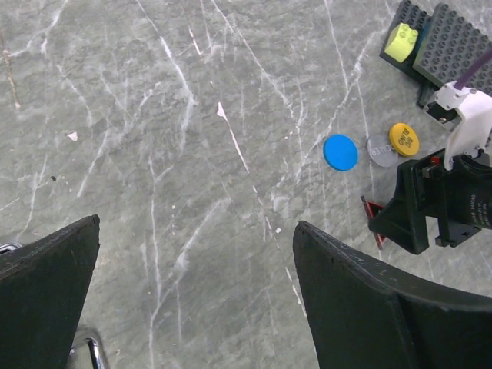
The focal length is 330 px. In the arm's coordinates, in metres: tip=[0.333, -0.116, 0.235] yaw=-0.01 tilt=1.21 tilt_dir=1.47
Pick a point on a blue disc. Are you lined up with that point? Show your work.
Blue disc: at (340, 149)
Spot straight below the gripper: (155, 263)
Offset right in the picture ≈ 0.234 m
Offset up in the picture ≈ 0.154 m
Picture right, in the arm's axes = (cos(yaw), sin(yaw)) = (cos(-0.01), sin(-0.01)) = (1.000, -0.010)
Picture up, in the arm's axes = (-sin(yaw), cos(yaw)) = (0.010, 1.000)
Move = offset right × picture right + offset up × picture up = 0.234 × (1.000, -0.010) + 0.154 × (0.010, 1.000) = (0.236, 0.152) m
Goal = tip + move = (0.333, -0.116) + (0.236, 0.152) = (0.569, 0.036) m
Distance to move = √(0.236² + 0.152²) = 0.281 m
Lined up (within 0.02 m)? 0.281 ≥ 0.02, so no
